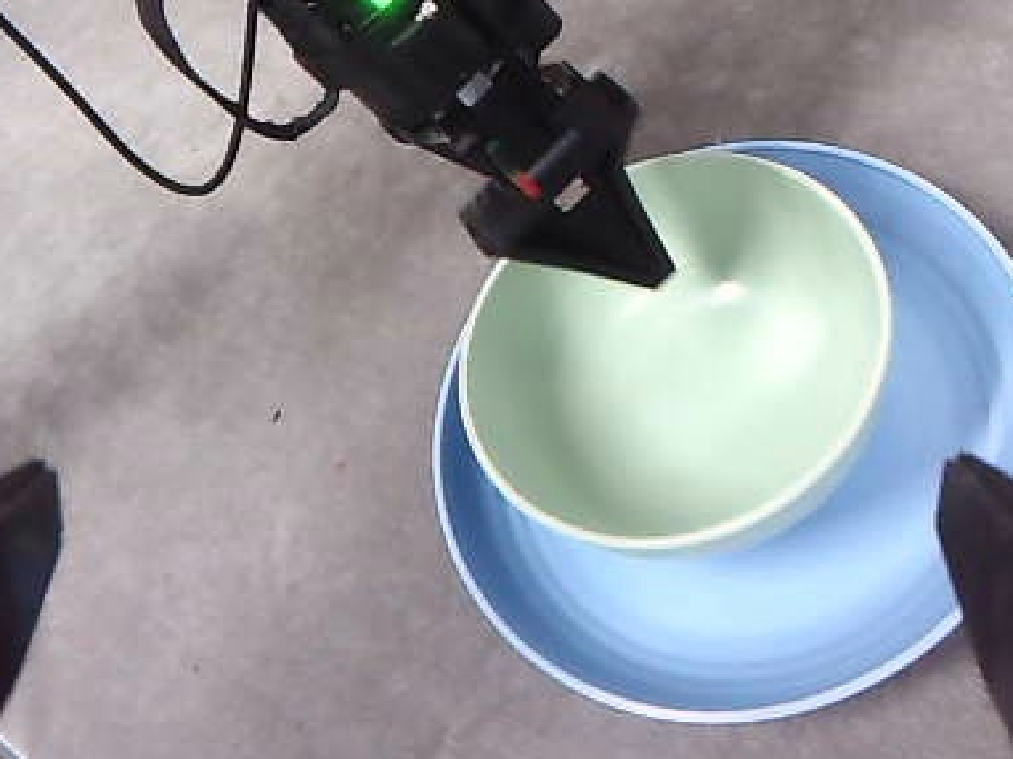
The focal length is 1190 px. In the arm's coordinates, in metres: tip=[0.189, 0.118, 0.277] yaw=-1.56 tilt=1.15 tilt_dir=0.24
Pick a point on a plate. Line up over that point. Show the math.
Plate: at (855, 566)
Spot straight below the gripper: below the picture
Offset right in the picture ≈ -0.003 m
Offset up in the picture ≈ 0.098 m
Picture right, in the arm's axes = (cos(yaw), sin(yaw)) = (cos(-1.56), sin(-1.56)) = (0.011, -1.000)
Picture up, in the arm's axes = (-sin(yaw), cos(yaw)) = (1.000, 0.011)
Move = offset right × picture right + offset up × picture up = -0.003 × (0.011, -1.000) + 0.098 × (1.000, 0.011) = (0.098, 0.004) m
Goal = tip + move = (0.189, 0.118) + (0.098, 0.004) = (0.287, 0.122) m
Length of the move = √(0.098² + 0.004²) = 0.098 m
Lined up to begin with (within 0.02 m)? 0.098 ≥ 0.02, so no
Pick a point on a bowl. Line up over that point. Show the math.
Bowl: at (677, 356)
Spot straight below the gripper: below the picture
Offset right in the picture ≈ -0.047 m
Offset up in the picture ≈ 0.180 m
Picture right, in the arm's axes = (cos(yaw), sin(yaw)) = (cos(-1.56), sin(-1.56)) = (0.011, -1.000)
Picture up, in the arm's axes = (-sin(yaw), cos(yaw)) = (1.000, 0.011)
Move = offset right × picture right + offset up × picture up = -0.047 × (0.011, -1.000) + 0.180 × (1.000, 0.011) = (0.179, 0.049) m
Goal = tip + move = (0.189, 0.118) + (0.179, 0.049) = (0.368, 0.167) m
Length of the move = √(0.179² + 0.049²) = 0.186 m
Lined up to begin with (within 0.02 m)? 0.186 ≥ 0.02, so no
